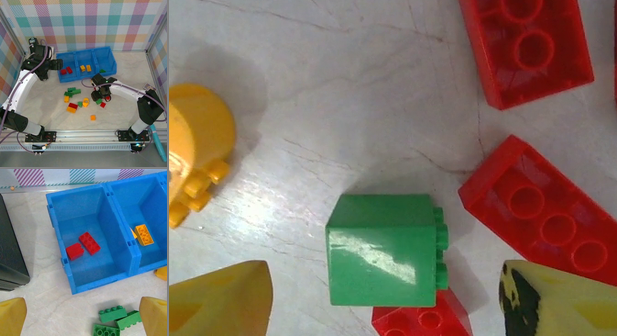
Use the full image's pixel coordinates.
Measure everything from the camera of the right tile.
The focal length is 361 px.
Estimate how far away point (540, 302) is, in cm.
7.1
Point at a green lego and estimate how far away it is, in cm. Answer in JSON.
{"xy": [382, 249], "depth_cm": 12.4}
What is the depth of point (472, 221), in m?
0.15
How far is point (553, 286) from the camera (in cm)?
7.3
